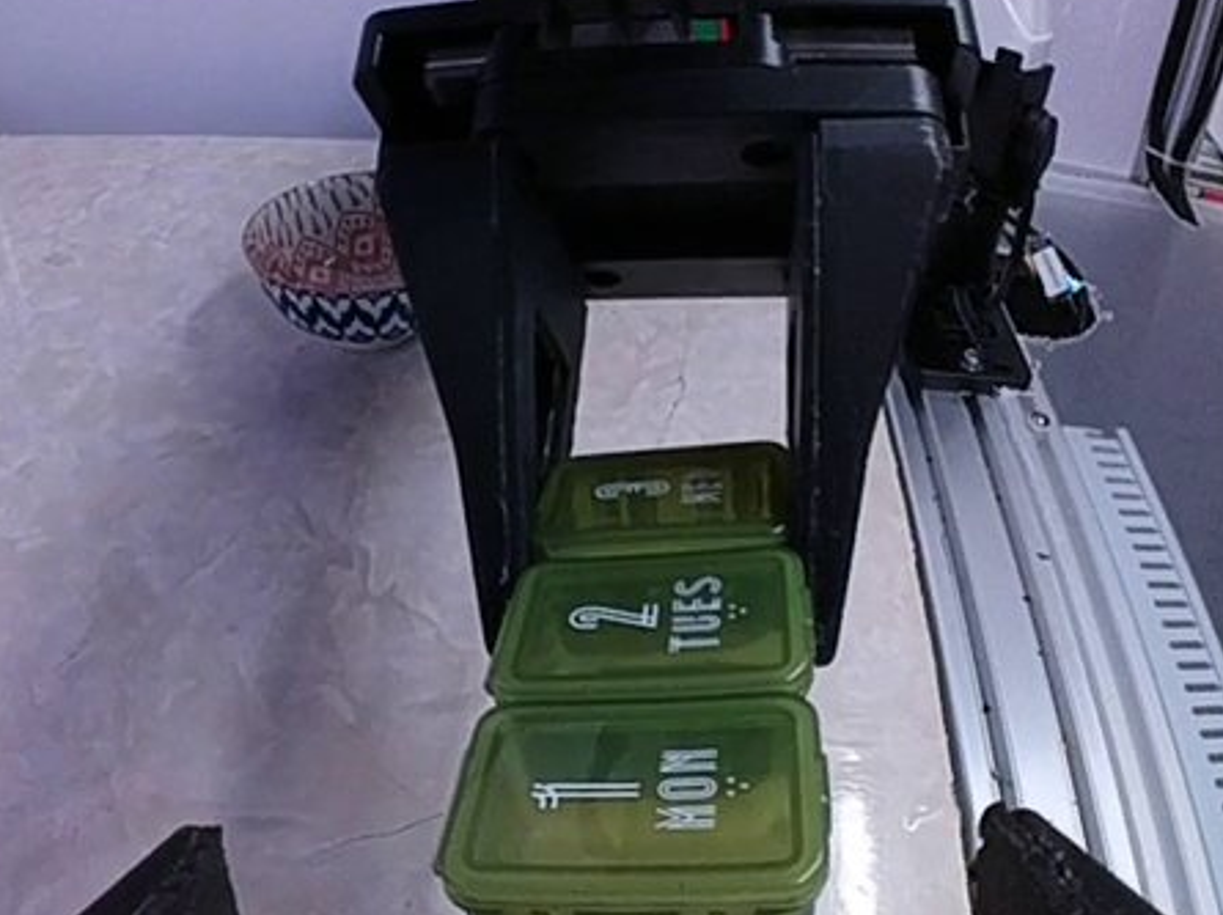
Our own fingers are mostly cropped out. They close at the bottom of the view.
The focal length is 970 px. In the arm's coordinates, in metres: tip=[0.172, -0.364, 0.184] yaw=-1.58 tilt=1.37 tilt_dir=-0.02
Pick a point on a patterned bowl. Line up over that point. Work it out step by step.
Patterned bowl: pixel (320, 248)
Where the gripper would land: (605, 880)
Error right in the picture ≈ -0.135 m
Error up in the picture ≈ 0.387 m
Picture right, in the arm's axes = (cos(yaw), sin(yaw)) = (cos(-1.58), sin(-1.58)) = (-0.009, -1.000)
Picture up, in the arm's axes = (-sin(yaw), cos(yaw)) = (1.000, -0.009)
Move = error right × picture right + error up × picture up = -0.135 × (-0.009, -1.000) + 0.387 × (1.000, -0.009) = (0.388, 0.132) m
Goal = tip + move = (0.172, -0.364) + (0.388, 0.132) = (0.560, -0.232) m
Length of the move = √(0.388² + 0.132²) = 0.410 m
Lined up already (within 0.02 m)? 0.410 ≥ 0.02, so no
